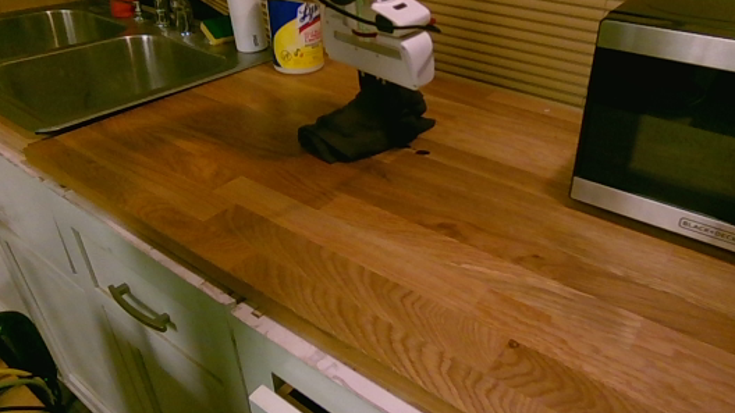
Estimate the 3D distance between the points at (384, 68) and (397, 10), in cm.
9.0
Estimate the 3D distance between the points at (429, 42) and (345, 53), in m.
0.15
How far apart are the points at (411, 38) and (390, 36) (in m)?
0.03
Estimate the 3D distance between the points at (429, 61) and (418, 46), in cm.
2.9
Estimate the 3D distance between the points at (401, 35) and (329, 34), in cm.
17.5
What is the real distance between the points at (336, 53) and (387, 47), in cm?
12.1
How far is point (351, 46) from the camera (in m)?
0.81
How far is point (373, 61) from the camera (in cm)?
78.5
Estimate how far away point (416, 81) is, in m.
0.73
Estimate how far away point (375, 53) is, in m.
0.78
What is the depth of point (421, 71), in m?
0.73
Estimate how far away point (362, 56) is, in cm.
79.8
